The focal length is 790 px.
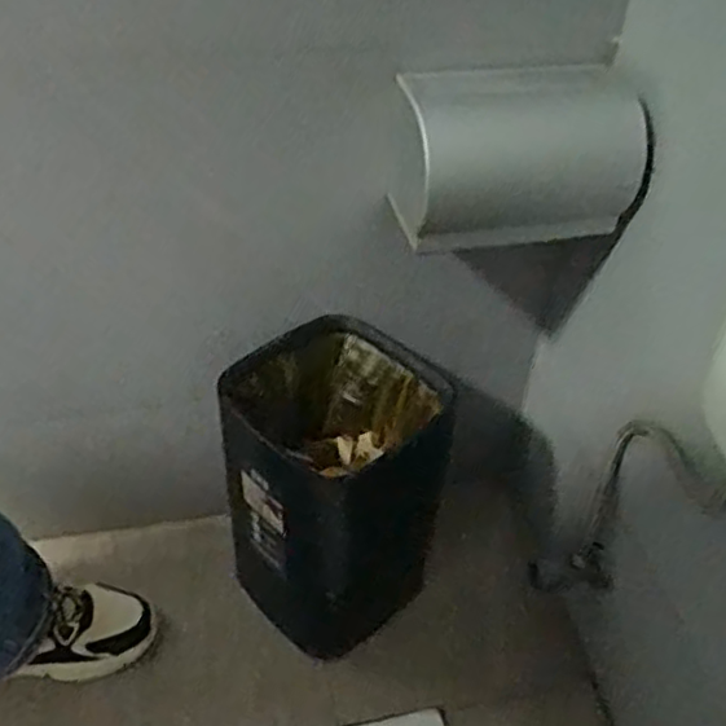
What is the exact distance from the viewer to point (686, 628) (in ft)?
2.65

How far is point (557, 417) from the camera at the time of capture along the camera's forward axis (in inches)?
42.07

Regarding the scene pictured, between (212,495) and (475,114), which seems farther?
(212,495)

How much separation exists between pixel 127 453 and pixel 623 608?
598 millimetres

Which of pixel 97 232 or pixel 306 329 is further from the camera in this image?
pixel 306 329

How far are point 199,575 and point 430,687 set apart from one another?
0.31m

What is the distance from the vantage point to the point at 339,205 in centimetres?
84.9

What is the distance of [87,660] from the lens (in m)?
0.89

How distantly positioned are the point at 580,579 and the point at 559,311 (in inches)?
12.34

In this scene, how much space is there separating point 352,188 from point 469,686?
1.893 ft

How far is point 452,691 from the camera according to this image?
907 mm

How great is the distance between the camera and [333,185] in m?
0.83

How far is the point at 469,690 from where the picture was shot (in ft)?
2.97

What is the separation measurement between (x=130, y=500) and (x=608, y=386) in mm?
630

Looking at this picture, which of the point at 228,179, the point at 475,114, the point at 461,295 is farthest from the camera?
the point at 461,295

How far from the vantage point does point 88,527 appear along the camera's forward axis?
40.16 inches

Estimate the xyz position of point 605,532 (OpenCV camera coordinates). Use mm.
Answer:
(264, 185, 861)

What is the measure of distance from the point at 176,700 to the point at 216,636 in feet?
0.27

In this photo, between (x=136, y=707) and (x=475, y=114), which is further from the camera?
(x=136, y=707)

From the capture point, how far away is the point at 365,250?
0.88 metres

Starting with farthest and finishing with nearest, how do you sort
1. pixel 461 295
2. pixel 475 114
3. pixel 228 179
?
pixel 461 295
pixel 228 179
pixel 475 114

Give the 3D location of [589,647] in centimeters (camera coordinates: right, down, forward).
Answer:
(25.1, 31.5, 87.3)

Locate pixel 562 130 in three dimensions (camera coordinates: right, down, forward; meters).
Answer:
(0.187, -0.218, 0.742)
